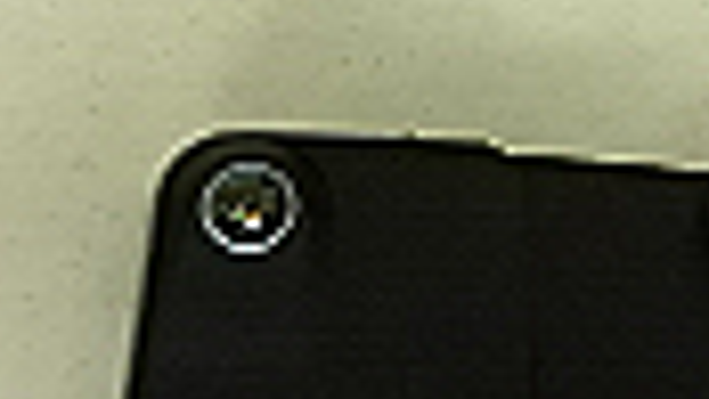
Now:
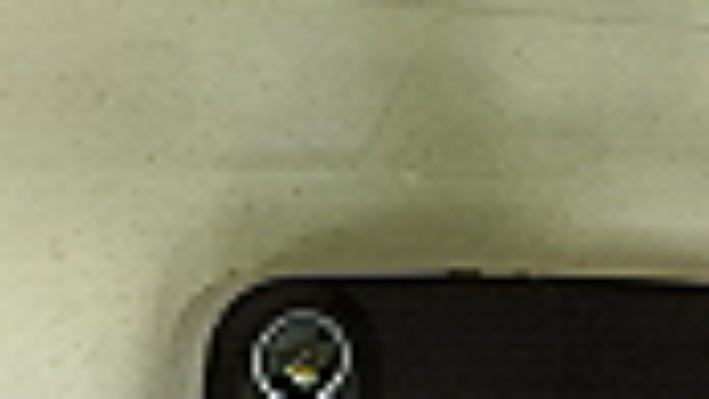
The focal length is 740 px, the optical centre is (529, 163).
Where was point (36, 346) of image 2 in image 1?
[31, 233]
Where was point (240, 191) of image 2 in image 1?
[228, 92]
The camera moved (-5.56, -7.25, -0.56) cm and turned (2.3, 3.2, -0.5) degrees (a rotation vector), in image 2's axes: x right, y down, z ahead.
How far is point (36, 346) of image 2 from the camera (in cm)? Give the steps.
Match in image 1: (31, 233)
Lens distortion: small
Corrected for the turn = (31, 233) rotated by (-2.3, -3.2, 0.5) degrees = (-35, 262)
Disparity in y = 262 − 346 = -84 px
Pixels from centre = 262 − 163 = 99 px
Depth = (focal length × move down − pixels from centre × move ahead) / disparity = (740 × (-7.25) − 99 × (-0.56)) / (-84) = (-5365 − (-55.44)) / (-84) = -5309.56 / (-84) = 63.2 cm
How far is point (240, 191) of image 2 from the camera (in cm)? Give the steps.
Match in image 1: (228, 92)
Lens distortion: small
Corrected for the turn = (228, 92) rotated by (-2.3, -3.2, 0.5) degrees = (180, 118)
Disparity in y = 118 − 191 = -73 px
Pixels from centre = 118 − 163 = -45 px
Depth = (focal length × move down − pixels from centre × move ahead) / disparity = (740 × (-7.25) − (-45) × (-0.56)) / (-73) = (-5365 − 25.2) / (-73) = -5390.2 / (-73) = 73.8 cm
